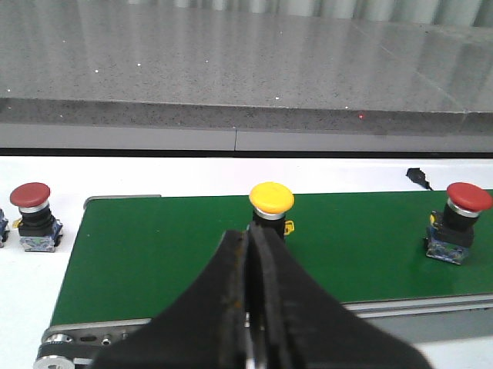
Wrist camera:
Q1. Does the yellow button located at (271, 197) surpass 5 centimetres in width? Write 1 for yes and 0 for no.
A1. 0

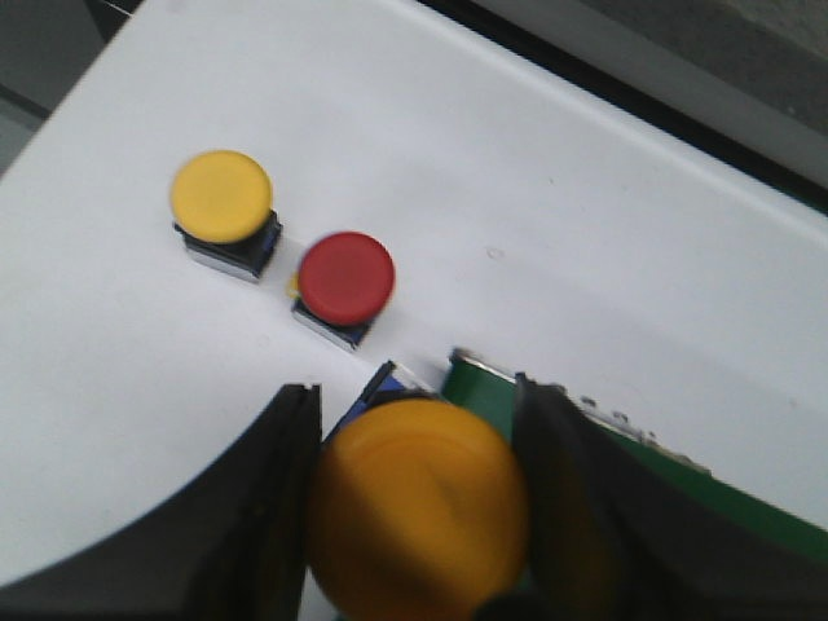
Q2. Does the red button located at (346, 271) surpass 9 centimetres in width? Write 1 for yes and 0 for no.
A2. 0

